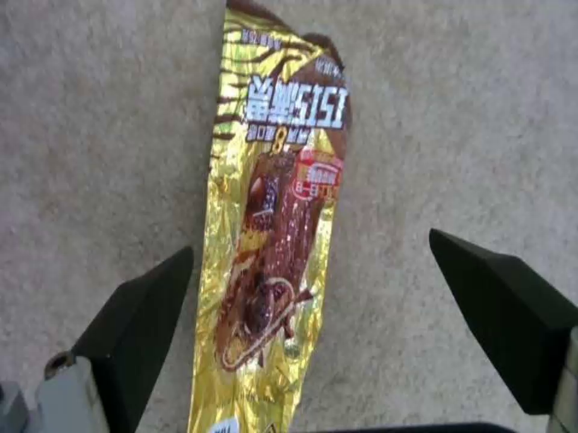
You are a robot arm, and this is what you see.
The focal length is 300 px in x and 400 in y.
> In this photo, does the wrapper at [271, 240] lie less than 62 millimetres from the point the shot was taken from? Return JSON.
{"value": false}
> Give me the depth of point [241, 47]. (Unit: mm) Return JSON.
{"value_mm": 133}
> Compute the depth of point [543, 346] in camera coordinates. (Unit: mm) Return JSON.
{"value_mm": 73}
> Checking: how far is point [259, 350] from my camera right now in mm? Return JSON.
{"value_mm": 141}
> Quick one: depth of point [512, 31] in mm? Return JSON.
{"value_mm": 194}
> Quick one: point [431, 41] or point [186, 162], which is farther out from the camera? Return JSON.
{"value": "point [431, 41]"}
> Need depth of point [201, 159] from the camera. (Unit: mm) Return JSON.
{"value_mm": 143}
